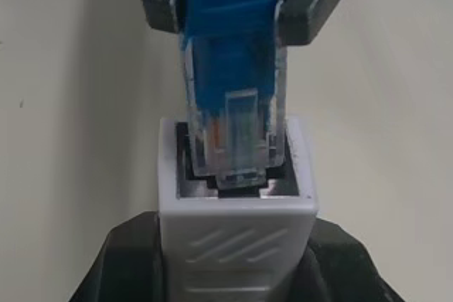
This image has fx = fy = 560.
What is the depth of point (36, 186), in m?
0.115
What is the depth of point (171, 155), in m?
0.079
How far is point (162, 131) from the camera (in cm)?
8.4
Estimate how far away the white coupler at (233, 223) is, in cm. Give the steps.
Actual span ≈ 2.1 cm
Edge pixels: (160, 225), (314, 222)
Apparent span = √((314 − 160)² + (225 − 222)²) = 154 px
Distance = focal length × actual span ÷ apparent span = 560 × 2.1 ÷ 154 = 7.6 cm
